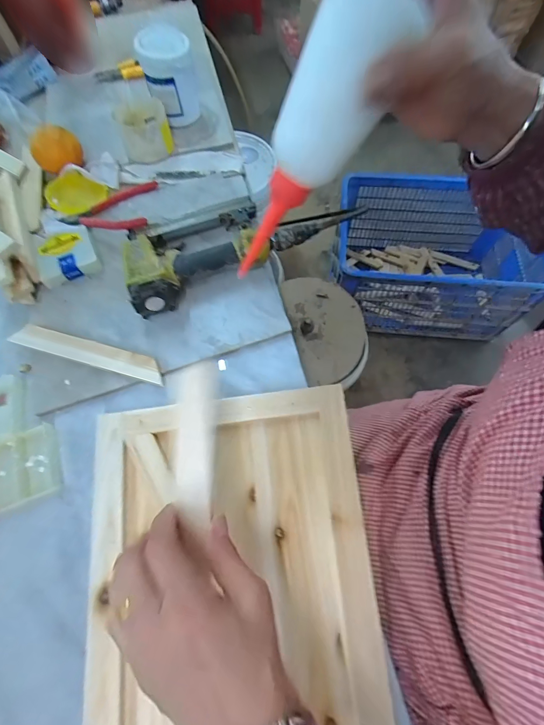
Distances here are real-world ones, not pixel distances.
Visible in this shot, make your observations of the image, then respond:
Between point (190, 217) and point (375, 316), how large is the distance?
82.9cm

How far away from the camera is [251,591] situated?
0.642ft

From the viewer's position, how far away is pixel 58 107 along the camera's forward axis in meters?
0.599

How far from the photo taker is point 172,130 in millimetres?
543

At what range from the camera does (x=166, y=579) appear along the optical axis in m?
0.185

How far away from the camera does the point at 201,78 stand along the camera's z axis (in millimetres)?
568

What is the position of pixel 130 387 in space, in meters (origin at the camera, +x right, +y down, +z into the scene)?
(-0.160, 0.028, 0.374)

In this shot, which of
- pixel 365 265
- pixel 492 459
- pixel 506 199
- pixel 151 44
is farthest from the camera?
pixel 365 265

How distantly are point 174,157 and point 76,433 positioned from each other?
443 mm

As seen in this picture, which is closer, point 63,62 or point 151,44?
point 151,44

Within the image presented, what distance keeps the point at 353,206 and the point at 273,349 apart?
0.998m

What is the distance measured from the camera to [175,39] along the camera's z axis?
1.588ft

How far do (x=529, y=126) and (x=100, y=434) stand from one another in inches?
17.48

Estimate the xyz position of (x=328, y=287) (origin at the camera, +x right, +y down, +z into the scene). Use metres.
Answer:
(0.155, -0.205, 0.904)

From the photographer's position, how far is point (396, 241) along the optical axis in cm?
127.2

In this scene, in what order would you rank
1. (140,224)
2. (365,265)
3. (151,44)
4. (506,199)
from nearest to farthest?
(506,199)
(140,224)
(151,44)
(365,265)

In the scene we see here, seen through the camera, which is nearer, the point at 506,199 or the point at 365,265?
the point at 506,199

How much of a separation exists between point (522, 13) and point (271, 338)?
2.018 metres

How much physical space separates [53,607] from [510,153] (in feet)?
1.732

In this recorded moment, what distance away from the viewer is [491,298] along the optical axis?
95.3cm

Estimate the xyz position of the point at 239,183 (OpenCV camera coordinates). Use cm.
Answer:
(-4.9, -27.4, 50.9)

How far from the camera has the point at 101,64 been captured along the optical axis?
2.351ft

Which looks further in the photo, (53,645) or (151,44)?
(151,44)
